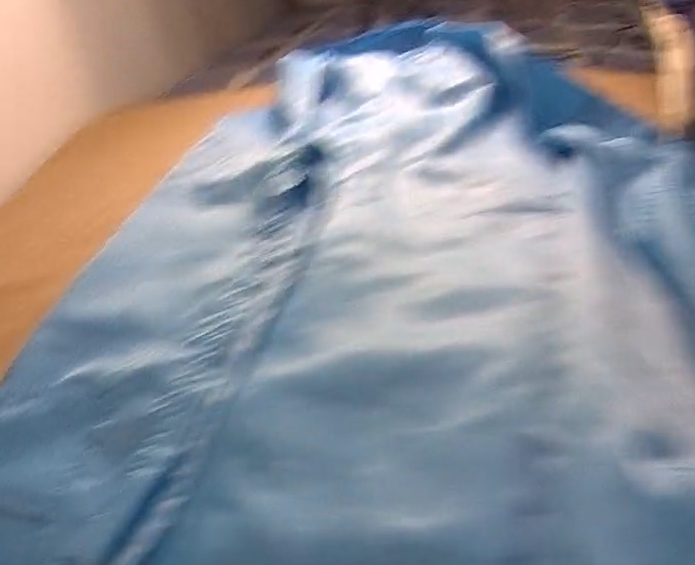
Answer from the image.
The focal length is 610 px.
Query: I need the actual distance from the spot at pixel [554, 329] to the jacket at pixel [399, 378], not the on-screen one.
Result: Roughly 3.3 inches
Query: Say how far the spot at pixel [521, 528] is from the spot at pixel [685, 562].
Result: Roughly 2.6 inches
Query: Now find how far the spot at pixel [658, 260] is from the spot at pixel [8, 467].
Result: Roughly 14.3 inches
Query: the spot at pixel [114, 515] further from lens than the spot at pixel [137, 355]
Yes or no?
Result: No
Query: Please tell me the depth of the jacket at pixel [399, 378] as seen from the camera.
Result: Roughly 10.9 inches
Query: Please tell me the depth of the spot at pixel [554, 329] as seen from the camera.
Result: Roughly 11.3 inches
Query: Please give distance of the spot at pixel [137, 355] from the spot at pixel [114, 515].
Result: Roughly 4.1 inches
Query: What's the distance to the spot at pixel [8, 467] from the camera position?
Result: Roughly 10.2 inches
